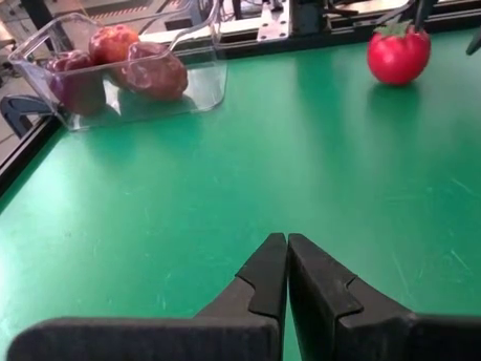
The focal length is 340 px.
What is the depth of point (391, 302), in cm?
6.4
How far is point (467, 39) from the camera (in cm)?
46.2
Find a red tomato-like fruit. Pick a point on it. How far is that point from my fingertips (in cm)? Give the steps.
Where the fingertips would meet: at (289, 251), depth ~ 11.0 cm
Red tomato-like fruit: at (398, 47), depth ~ 37.2 cm
Ahead = object depth - fingertip depth = 37.2 - 11.0 = 26.2 cm
Right of the fingertips ~ 14.6 cm
Down from the fingertips ~ -17.8 cm
Distance = sqrt(ahead**2 + right**2 + down**2) = sqrt(26.2**2 + 14.6**2 + (-17.8)**2) = 34.9 cm
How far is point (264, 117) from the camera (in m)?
0.413
